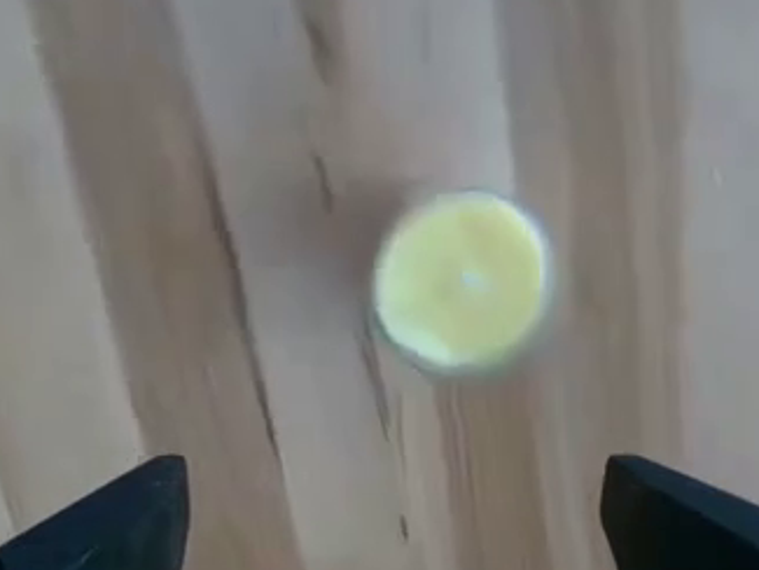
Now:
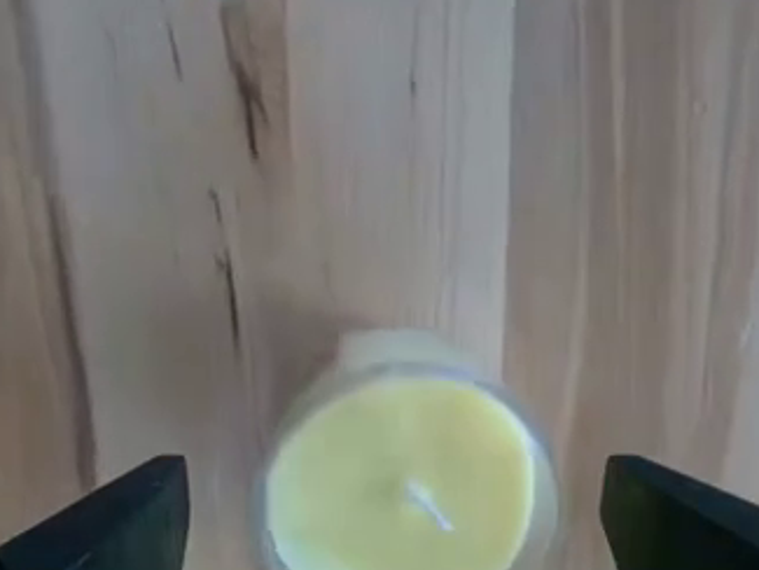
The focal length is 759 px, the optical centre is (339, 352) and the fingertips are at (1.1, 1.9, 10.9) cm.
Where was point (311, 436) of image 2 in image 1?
[398, 247]
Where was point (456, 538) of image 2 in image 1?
[497, 300]
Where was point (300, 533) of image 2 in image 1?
[398, 312]
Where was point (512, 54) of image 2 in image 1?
out of view
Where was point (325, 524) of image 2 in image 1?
[414, 305]
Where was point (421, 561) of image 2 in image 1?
[477, 320]
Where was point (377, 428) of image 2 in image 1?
[438, 241]
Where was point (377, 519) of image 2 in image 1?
[446, 297]
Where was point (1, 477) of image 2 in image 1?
[185, 330]
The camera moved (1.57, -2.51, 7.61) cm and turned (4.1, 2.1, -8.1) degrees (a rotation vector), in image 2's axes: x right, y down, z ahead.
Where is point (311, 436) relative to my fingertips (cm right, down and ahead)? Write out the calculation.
Same point in image 1: (398, 247)
Lens distortion: small
With the camera's turn undone = (398, 247) rotated by (-4.1, -2.1, 8.1) degrees = (380, 309)
Parallax in y = 309 - 436 = -127 px
Pixels from centre = 309 - 352 = -43 px
Depth = (focal length * move down - pixels from centre * move ahead) / parallax = (759 * (-2.51) - (-43) * 7.61) / (-127) = (-1905.09 - (-327.23)) / (-127) = -1577.86 / (-127) = 12.4 cm
Right of the camera = (x - centre x) * depth / focal length = (311 - 339) * 12.4 / 759 = -0.5 cm
Down from the camera = (y - centre y) * depth / focal length = (436 - 352) * 12.4 / 759 = 1.4 cm
From the fingertips = (right, down, depth) - fingertips = (-0.5, 1.4, 12.4) - (1.1, 1.9, 10.9) = (-1.6, -0.5, 1.5) cm
If I closed now, would that point be between the fingertips? no
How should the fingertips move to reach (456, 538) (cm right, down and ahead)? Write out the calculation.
Same point in image 1: (497, 300)
Lens distortion: small
With the camera's turn undone = (497, 300) rotated by (-4.1, -2.1, 8.1) degrees = (470, 375)
Parallax in y = 375 - 538 = -163 px
Pixels from centre = 375 - 352 = 23 px
Depth = (focal length * move down - pixels from centre * move ahead) / parallax = (759 * (-2.51) - 23 * 7.61) / (-163) = (-1905.09 - 175.03) / (-163) = -2080.12 / (-163) = 12.8 cm
Right of the camera = (x - centre x) * depth / focal length = (456 - 339) * 12.8 / 759 = 2.0 cm
Down from the camera = (y - centre y) * depth / focal length = (538 - 352) * 12.8 / 759 = 3.1 cm
From the fingertips = (right, down, depth) - fingertips = (2.0, 3.1, 12.8) - (1.1, 1.9, 10.9) = (0.9, 1.2, 1.9) cm
If I closed now, would that point be between the fingertips? no
